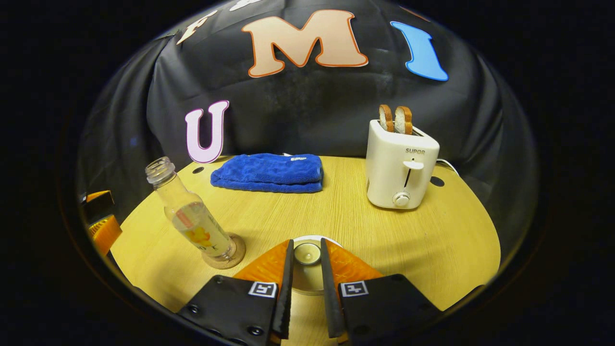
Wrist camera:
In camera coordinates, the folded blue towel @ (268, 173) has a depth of 16.0 inches.
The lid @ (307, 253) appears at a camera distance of 5.0 inches.
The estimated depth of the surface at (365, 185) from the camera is 14.9 inches.
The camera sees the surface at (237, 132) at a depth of 23.1 inches.
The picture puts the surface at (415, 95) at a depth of 12.8 inches.
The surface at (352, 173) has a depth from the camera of 17.3 inches.
